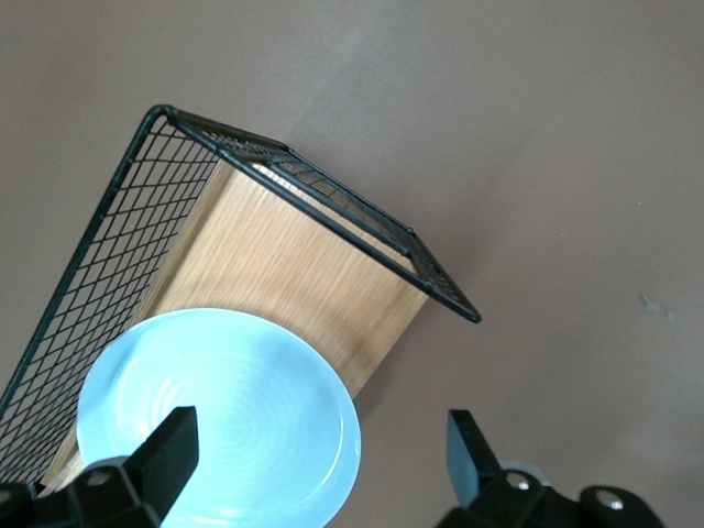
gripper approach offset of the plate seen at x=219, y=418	114 millimeters
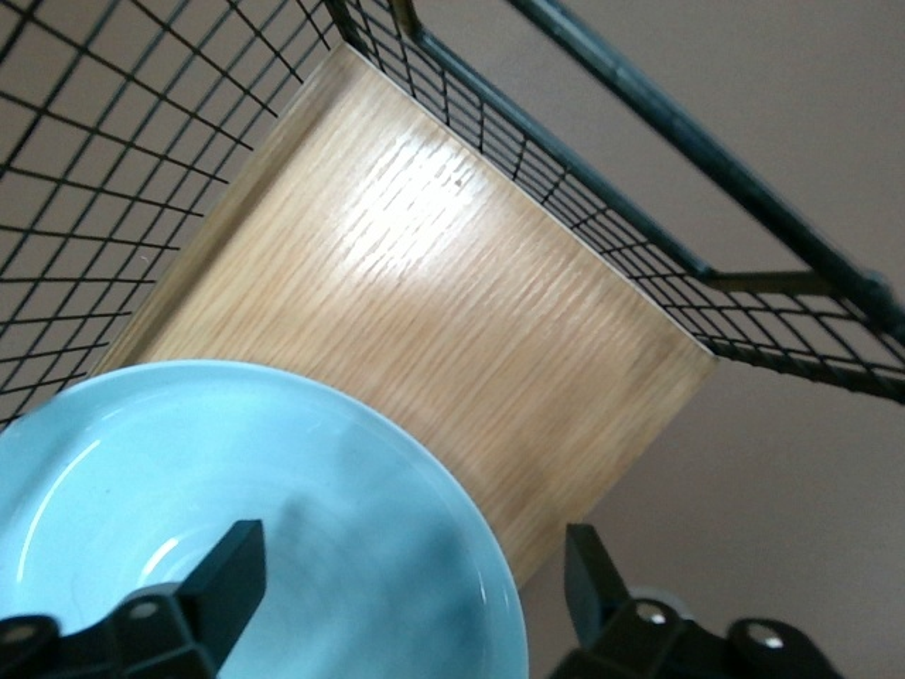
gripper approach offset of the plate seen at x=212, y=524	6 millimeters
